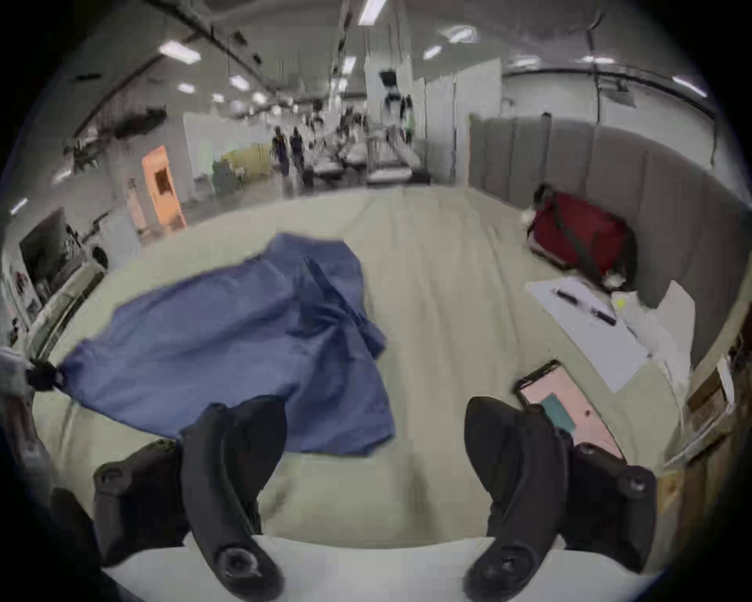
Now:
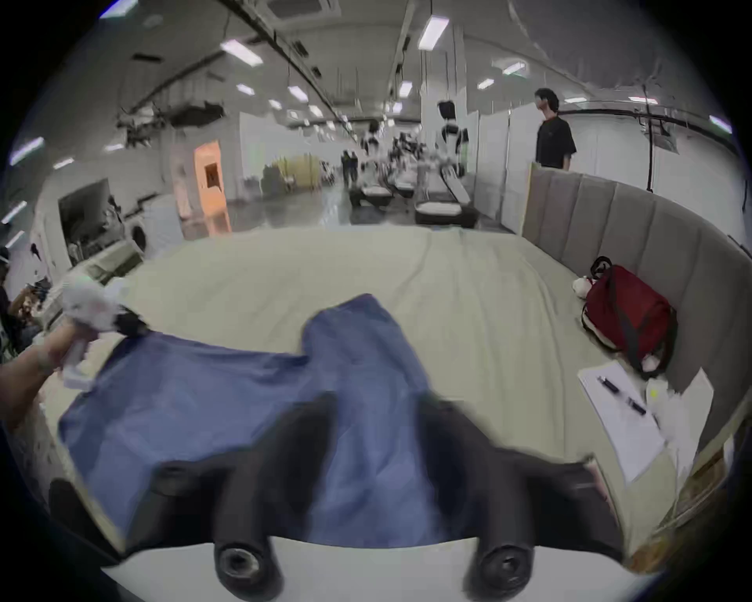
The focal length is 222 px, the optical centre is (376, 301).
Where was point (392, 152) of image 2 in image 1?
[340, 127]
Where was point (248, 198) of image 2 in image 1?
[201, 198]
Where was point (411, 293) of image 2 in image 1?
[346, 239]
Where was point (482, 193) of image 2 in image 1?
[435, 157]
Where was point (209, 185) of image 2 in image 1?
[161, 191]
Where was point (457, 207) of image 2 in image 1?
[408, 170]
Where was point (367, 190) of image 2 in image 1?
[317, 167]
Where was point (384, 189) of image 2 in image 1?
[334, 165]
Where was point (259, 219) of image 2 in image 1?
[214, 213]
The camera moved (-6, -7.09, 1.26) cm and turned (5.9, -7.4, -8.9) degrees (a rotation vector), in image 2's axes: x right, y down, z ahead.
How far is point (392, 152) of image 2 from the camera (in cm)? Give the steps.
Same point in image 1: (340, 127)
Lens distortion: too large to triangulate
Depth ≈ 321.8 cm
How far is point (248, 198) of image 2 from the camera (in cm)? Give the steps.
Same point in image 1: (201, 198)
Lens distortion: too large to triangulate
Depth ≈ 562.2 cm
